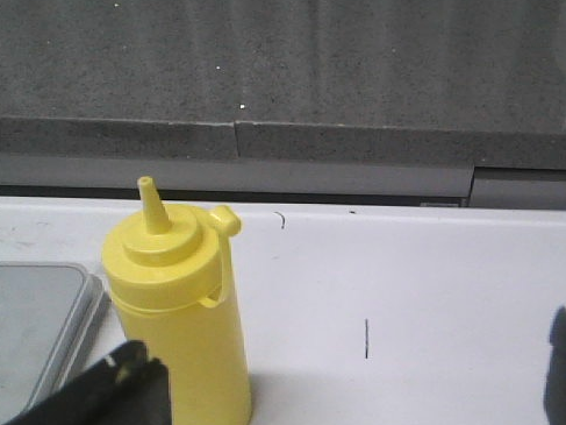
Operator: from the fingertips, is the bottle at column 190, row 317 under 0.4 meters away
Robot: Yes.
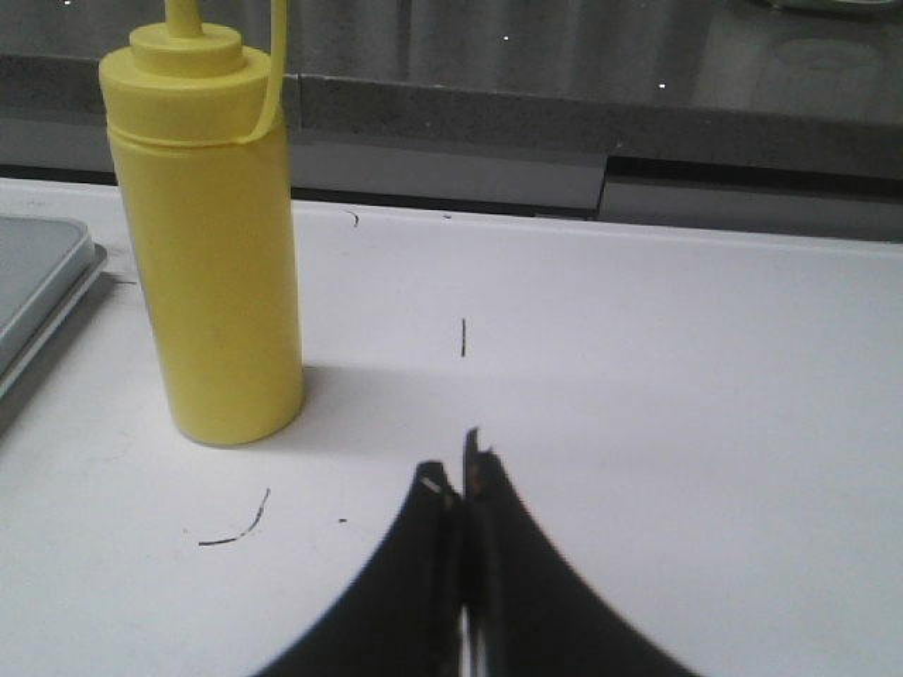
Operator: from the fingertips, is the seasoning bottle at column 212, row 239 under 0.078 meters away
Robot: No.
